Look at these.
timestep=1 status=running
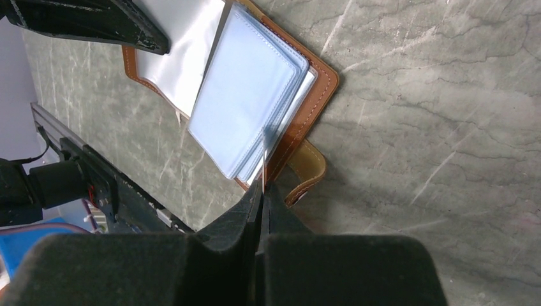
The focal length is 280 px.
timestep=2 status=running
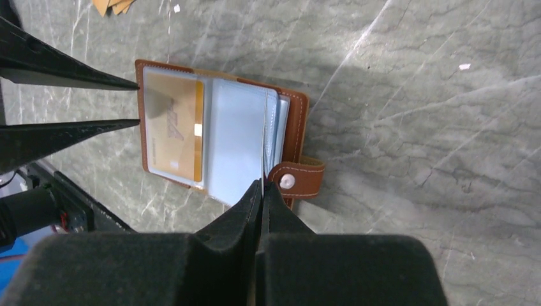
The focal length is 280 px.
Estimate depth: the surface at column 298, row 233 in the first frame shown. 7.9 centimeters
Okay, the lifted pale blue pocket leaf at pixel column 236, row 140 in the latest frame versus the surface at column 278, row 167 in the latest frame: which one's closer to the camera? The surface at column 278, row 167 in the latest frame
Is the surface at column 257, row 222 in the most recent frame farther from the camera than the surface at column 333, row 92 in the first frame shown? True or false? False
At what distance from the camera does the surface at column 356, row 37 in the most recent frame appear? 15.2 centimeters
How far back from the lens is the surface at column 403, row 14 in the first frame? 11.3 centimeters
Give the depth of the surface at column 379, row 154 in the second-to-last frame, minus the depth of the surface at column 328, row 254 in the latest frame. 10.2 centimeters
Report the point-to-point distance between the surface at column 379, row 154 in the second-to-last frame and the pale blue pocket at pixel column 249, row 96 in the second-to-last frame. 8.1 centimeters
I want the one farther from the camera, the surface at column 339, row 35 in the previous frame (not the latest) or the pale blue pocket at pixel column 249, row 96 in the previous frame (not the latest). The pale blue pocket at pixel column 249, row 96 in the previous frame (not the latest)
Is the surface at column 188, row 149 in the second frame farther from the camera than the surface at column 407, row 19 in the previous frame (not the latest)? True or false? True
